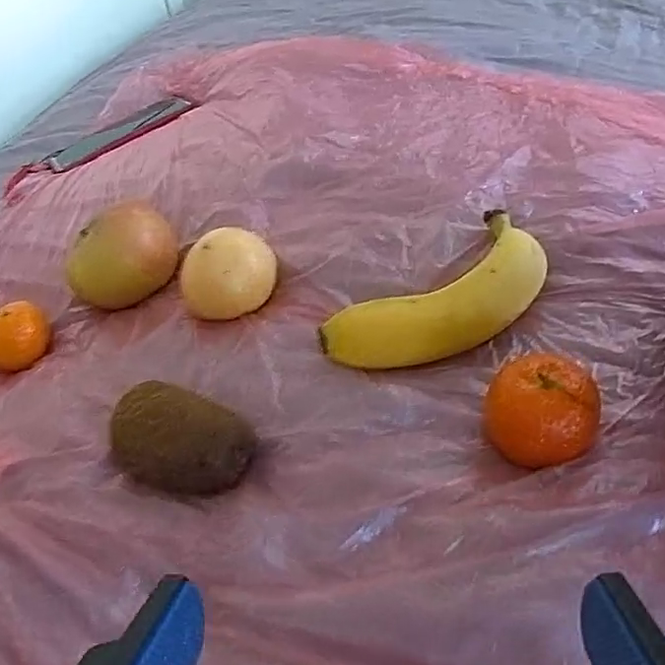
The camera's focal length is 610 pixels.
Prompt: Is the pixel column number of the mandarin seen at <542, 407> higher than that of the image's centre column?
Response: yes

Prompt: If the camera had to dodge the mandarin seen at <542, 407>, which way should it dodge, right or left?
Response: left

